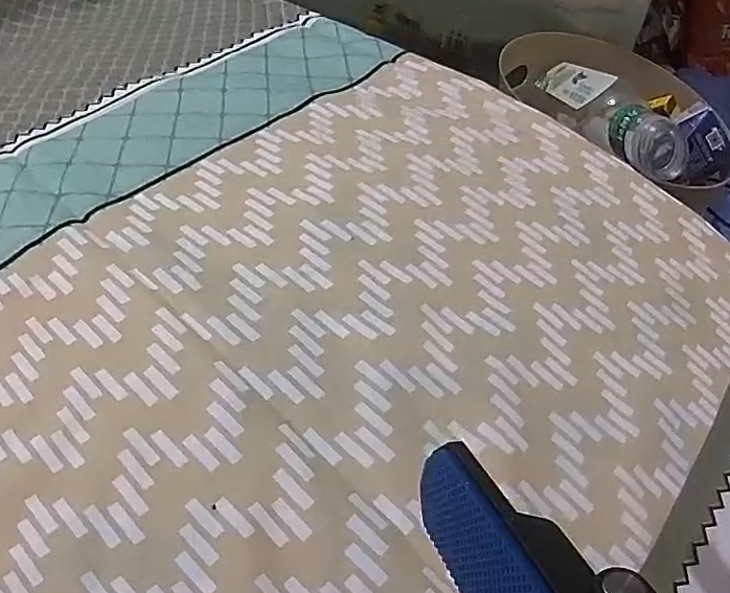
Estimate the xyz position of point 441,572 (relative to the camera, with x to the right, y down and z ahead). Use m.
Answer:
(0.028, 0.084, 0.187)

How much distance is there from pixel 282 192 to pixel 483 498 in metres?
0.219

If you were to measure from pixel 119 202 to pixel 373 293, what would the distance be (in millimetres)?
124

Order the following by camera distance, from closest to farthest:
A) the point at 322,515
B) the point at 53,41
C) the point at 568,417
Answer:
1. the point at 322,515
2. the point at 568,417
3. the point at 53,41

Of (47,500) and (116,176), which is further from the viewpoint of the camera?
(116,176)

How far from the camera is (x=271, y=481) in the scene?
0.652 feet

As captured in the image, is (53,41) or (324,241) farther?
(53,41)

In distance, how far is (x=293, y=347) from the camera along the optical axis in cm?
23.6

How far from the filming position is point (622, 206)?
32.5 cm

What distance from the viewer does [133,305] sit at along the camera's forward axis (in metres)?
0.236

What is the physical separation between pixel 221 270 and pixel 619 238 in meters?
0.197

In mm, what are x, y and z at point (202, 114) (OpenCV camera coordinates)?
(-87, -101, 337)

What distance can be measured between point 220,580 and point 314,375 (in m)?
0.082

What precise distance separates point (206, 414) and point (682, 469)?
18.5cm

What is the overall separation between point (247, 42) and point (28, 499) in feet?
1.095

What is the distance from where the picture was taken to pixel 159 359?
222 millimetres

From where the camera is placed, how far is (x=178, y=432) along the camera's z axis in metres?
0.204

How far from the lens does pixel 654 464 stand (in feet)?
0.737

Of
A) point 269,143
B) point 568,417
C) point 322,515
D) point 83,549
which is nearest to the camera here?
point 83,549

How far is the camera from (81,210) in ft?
0.884

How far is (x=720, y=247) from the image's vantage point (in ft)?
1.039

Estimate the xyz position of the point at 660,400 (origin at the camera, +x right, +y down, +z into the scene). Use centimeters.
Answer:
(12.6, 4.2, 24.6)

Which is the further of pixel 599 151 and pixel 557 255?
pixel 599 151
